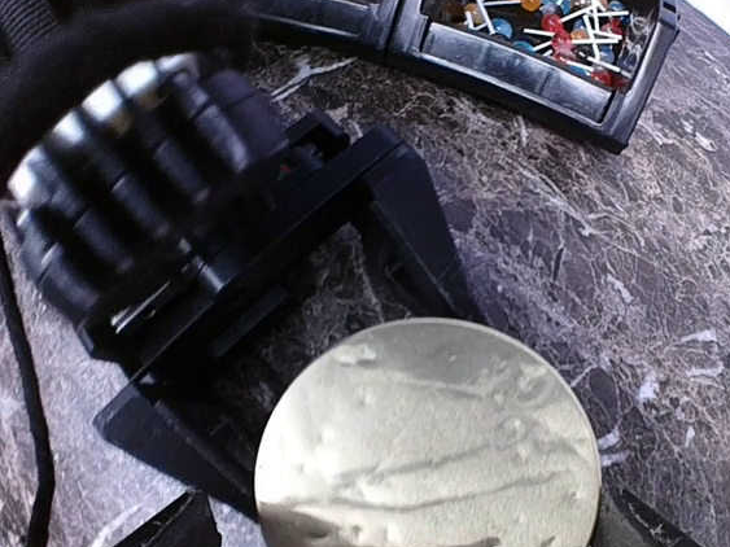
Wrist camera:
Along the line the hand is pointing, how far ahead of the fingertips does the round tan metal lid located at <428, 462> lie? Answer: 0.3in
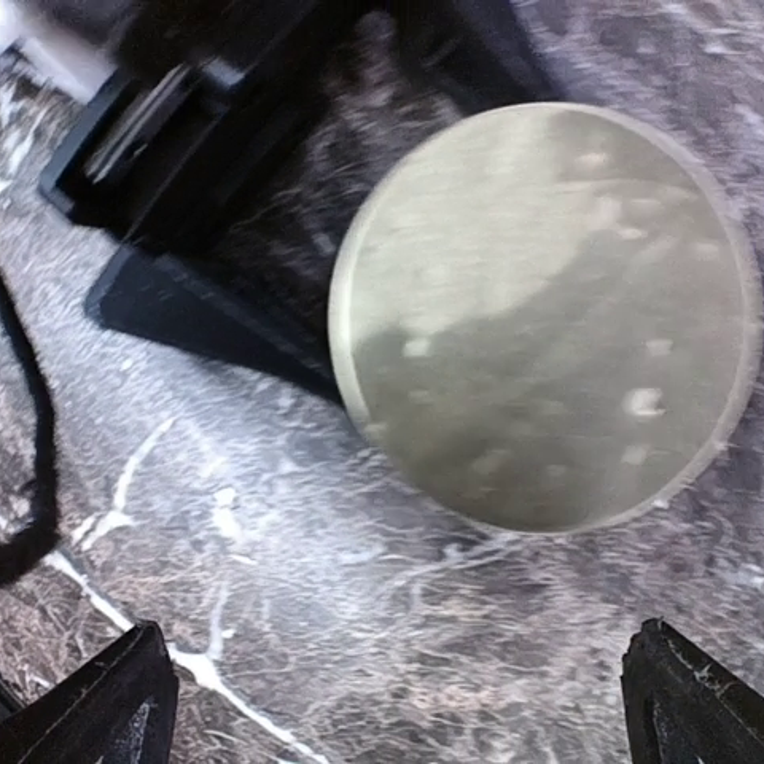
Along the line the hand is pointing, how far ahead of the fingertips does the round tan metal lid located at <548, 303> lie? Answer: 1.1in
